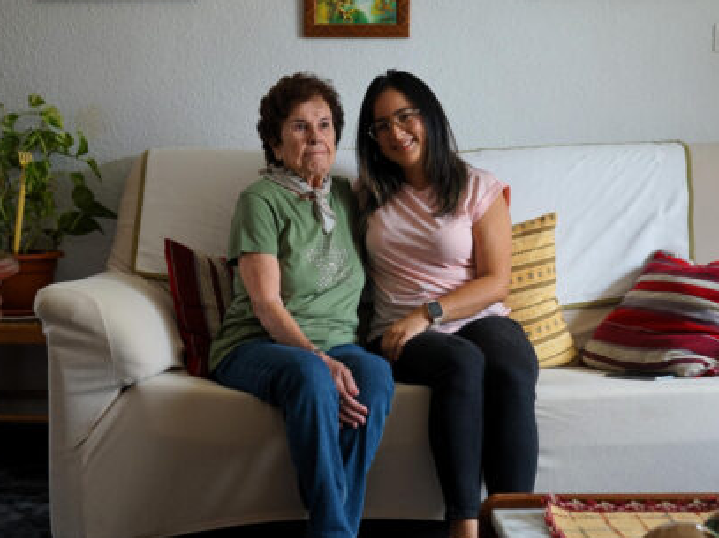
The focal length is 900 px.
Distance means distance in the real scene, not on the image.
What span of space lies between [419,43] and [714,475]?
1498 millimetres

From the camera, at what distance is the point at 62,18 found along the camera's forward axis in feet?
8.92

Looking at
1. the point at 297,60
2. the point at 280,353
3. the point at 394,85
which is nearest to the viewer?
the point at 280,353

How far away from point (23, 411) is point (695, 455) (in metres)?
1.99

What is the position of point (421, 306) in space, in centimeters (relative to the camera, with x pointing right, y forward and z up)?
(14, 206, -8)

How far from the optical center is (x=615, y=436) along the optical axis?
1917 millimetres

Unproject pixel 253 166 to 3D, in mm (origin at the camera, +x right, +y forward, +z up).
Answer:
(-293, 2470, 283)

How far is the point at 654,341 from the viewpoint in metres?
2.13

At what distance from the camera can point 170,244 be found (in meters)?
2.15

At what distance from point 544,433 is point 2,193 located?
5.48ft

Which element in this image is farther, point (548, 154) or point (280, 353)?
point (548, 154)

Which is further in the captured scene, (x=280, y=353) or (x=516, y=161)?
(x=516, y=161)

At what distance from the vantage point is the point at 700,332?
6.95 ft

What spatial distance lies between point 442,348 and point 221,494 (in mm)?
551

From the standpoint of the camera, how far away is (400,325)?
201cm

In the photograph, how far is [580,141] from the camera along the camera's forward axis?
2.80 meters

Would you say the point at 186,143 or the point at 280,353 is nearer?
the point at 280,353

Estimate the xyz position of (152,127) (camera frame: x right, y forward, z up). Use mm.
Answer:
(-640, 2760, 438)

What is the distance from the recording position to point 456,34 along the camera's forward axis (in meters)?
2.75

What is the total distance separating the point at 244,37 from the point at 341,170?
2.01 ft

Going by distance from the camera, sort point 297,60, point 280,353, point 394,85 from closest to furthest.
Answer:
1. point 280,353
2. point 394,85
3. point 297,60

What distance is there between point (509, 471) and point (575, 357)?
0.58 m

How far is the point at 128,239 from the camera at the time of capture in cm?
244
